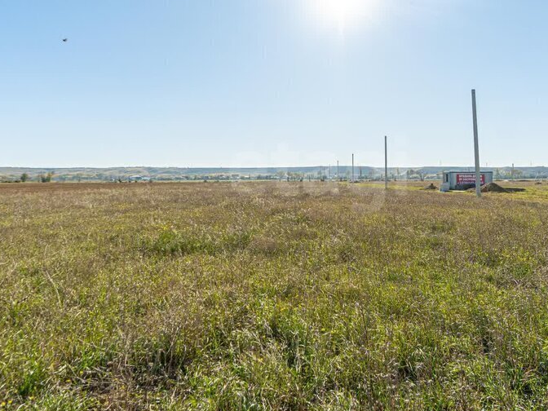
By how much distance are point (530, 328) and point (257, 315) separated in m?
3.66

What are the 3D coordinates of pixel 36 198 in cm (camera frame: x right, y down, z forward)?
(-1742, -48, 2571)

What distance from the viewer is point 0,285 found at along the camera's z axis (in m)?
5.70

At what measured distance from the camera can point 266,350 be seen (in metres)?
3.51

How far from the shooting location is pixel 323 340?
3.63 metres

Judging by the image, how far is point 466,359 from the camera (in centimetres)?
312

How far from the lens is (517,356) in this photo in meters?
3.02

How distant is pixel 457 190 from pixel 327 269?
46.9m

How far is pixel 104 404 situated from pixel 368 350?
2647mm

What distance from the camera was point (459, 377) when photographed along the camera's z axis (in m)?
2.74

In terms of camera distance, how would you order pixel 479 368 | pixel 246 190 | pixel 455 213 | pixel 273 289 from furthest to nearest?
pixel 246 190, pixel 455 213, pixel 273 289, pixel 479 368

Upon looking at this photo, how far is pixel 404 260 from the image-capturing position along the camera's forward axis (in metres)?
6.61

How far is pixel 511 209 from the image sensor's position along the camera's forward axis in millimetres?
14179

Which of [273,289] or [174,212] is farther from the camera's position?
[174,212]

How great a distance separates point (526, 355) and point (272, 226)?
8801mm

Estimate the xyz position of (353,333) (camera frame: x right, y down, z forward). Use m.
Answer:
(1.06, 1.66, 3.75)

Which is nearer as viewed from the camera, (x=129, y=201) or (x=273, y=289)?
(x=273, y=289)

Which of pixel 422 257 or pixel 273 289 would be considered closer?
pixel 273 289

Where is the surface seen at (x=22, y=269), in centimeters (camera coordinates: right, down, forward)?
(-493, 130, 690)

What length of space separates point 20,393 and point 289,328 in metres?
2.71

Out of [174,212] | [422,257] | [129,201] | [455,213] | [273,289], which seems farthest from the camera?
[129,201]

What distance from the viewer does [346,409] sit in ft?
8.52

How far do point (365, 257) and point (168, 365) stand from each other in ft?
16.0
